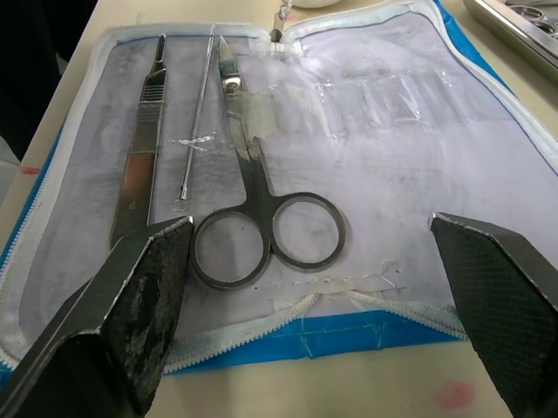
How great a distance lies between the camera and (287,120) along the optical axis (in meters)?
0.127

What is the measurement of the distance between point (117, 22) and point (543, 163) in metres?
0.221

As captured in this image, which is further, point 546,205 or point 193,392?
point 546,205

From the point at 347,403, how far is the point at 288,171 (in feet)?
0.228

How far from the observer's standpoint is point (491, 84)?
0.139 m

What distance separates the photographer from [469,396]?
0.074 metres

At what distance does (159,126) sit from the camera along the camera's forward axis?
12.8 cm

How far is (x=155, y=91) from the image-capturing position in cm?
14.0

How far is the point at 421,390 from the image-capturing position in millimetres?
76

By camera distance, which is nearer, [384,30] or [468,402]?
[468,402]

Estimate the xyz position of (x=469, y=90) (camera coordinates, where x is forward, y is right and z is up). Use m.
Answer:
(0.137, 0.077, 0.047)

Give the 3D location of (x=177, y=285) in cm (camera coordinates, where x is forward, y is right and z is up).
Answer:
(8.6, -2.6, -2.0)

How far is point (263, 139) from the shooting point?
0.122 m

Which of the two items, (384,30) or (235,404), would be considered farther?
(384,30)

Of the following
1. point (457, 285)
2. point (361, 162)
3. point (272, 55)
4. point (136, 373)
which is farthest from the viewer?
point (272, 55)

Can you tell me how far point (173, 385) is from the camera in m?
0.078

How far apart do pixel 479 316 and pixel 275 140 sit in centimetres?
8.1

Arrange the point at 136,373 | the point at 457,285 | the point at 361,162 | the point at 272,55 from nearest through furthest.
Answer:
the point at 136,373
the point at 457,285
the point at 361,162
the point at 272,55

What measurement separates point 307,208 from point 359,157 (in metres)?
0.028

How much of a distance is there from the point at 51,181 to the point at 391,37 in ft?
0.518

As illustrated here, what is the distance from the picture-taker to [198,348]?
3.23 inches

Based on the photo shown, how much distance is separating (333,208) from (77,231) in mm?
77

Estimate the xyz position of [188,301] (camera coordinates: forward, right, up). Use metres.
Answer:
(0.090, -0.024, -0.025)
